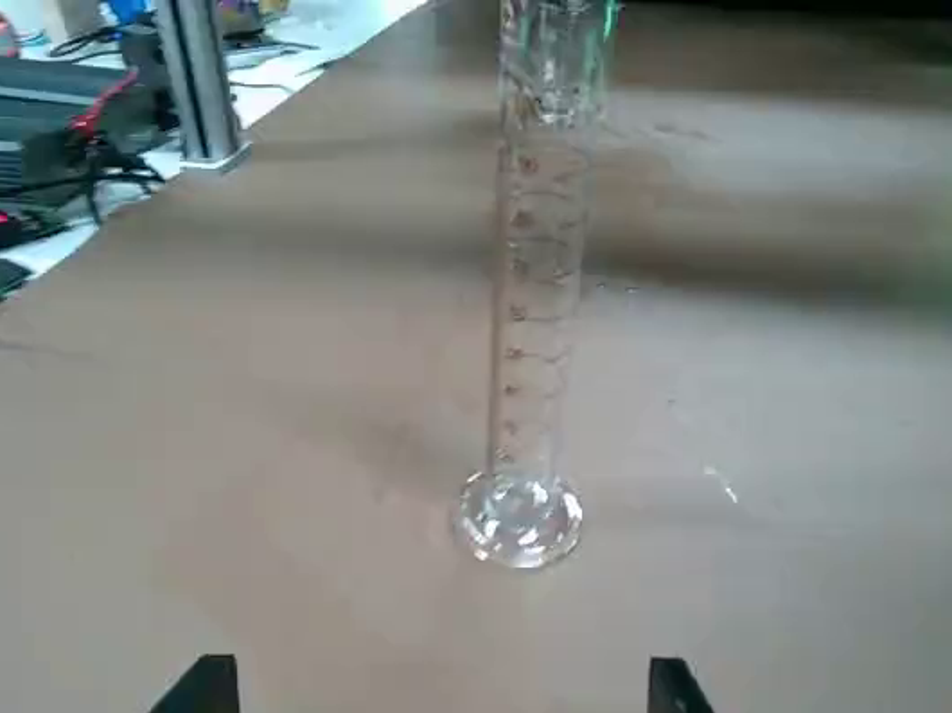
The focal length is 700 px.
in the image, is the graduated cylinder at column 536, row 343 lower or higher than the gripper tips higher
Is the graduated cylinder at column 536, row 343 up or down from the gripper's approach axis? up
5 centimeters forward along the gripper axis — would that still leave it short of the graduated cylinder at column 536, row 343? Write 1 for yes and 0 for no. 1
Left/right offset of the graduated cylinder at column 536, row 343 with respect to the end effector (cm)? right: 2.5 centimeters
